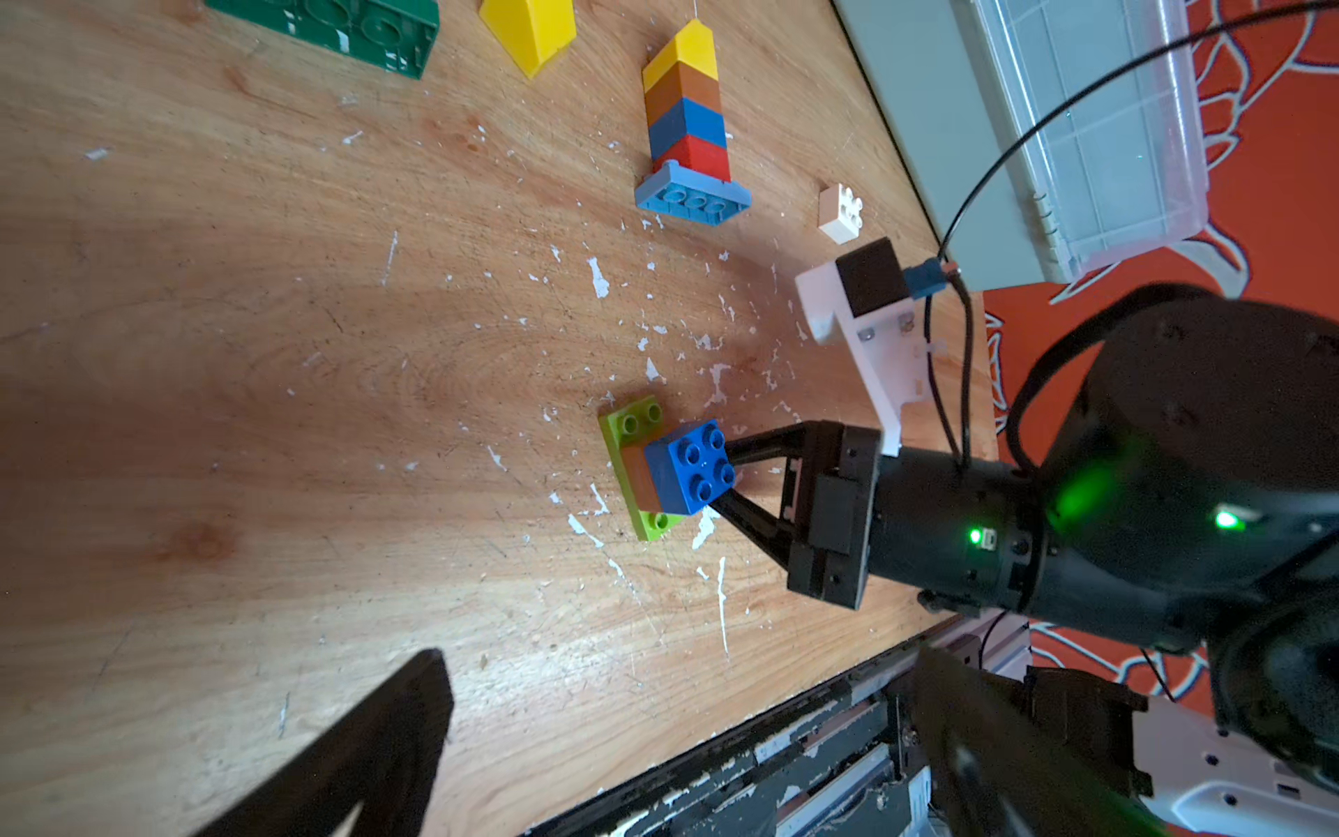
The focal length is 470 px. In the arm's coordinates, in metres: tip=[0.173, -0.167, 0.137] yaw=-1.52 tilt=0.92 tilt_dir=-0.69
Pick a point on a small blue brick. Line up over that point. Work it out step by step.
Small blue brick: at (685, 457)
Going straight down, the gripper lands at: (471, 580)
Error right in the image ~ 0.077 m
Error up in the image ~ 0.045 m
Image right, in the arm's axes = (cos(yaw), sin(yaw)) = (cos(-1.52), sin(-1.52)) = (0.051, -0.999)
Image up, in the arm's axes = (-sin(yaw), cos(yaw)) = (0.999, 0.051)
Move = error right * image right + error up * image up = 0.077 * (0.051, -0.999) + 0.045 * (0.999, 0.051) = (0.049, -0.075) m
Goal = tip + move = (0.173, -0.167) + (0.049, -0.075) = (0.222, -0.242) m
Length of the move = sqrt(0.049**2 + (-0.075)**2) = 0.090 m
Lined up to begin with (within 0.02 m)? 0.090 >= 0.02, so no
